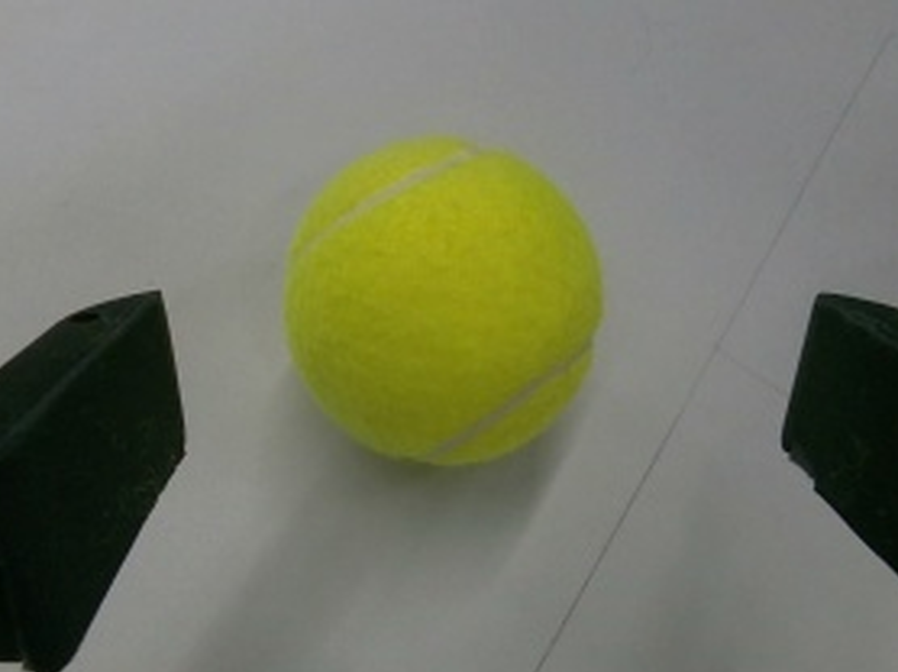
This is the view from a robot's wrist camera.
**Question:** gripper aperture needed for the ball located at (444, 302)? Give it in cm.
**Answer:** My estimate is 6.0 centimeters.

**Question:** What's the distance from my viewpoint to the ball located at (444, 302)? Give it in cm.
**Answer:** The ball located at (444, 302) sits about 11.7 centimeters away.

